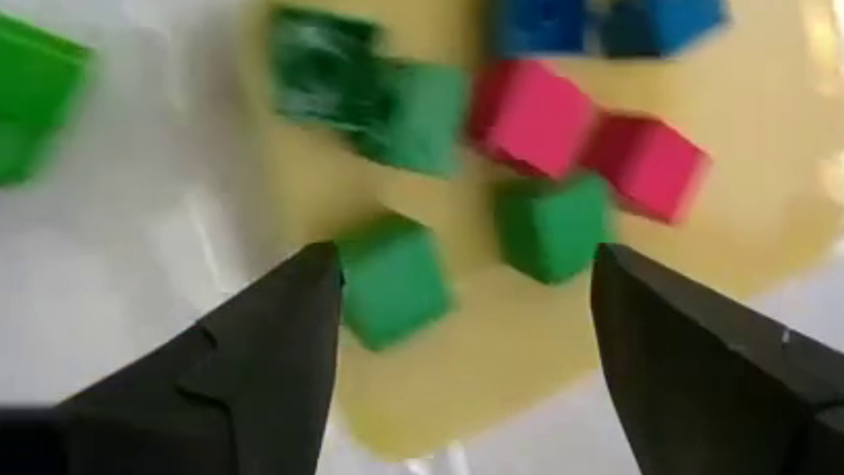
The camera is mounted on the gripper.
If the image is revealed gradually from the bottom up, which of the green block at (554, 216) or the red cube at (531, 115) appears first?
The green block
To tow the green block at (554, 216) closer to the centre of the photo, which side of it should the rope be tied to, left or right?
Left
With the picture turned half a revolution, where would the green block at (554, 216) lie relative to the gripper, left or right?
Left
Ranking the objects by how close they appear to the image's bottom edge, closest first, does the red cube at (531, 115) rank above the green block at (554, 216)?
No
